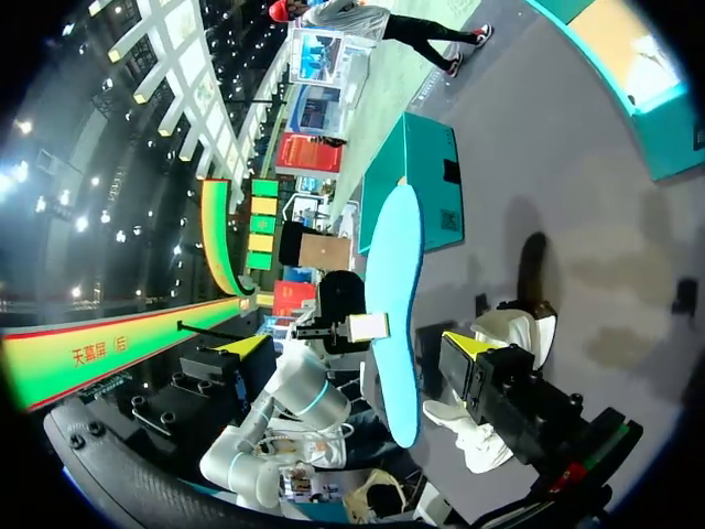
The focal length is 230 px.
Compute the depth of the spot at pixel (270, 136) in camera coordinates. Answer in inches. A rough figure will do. Around 299 inches.
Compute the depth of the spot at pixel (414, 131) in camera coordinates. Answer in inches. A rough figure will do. Around 18 inches.
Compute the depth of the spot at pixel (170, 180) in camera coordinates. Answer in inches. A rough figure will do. Around 187 inches.
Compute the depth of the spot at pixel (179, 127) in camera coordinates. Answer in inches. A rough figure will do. Around 174 inches.
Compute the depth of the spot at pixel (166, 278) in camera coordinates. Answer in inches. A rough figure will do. Around 200 inches.
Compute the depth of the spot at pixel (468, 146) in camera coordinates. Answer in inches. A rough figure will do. Around 18 inches.
